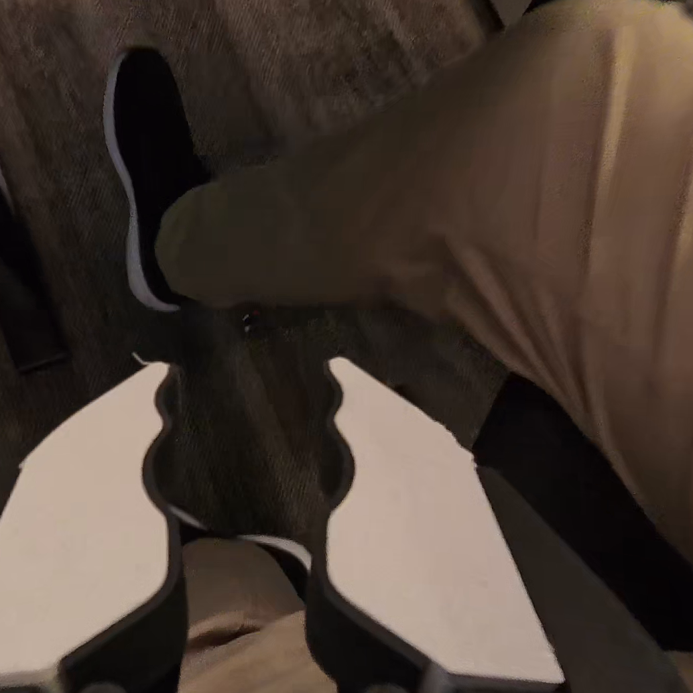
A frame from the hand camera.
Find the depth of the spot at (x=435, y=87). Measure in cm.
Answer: 34.8 cm.
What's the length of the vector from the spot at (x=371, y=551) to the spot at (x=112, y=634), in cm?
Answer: 3.6 cm or so.
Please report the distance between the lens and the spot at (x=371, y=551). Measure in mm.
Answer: Roughly 75 mm.
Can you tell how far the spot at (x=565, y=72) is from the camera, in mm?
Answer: That's 308 mm.
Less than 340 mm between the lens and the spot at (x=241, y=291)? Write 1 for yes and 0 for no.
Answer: 0
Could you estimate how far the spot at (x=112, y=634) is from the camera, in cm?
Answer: About 5.7 cm.
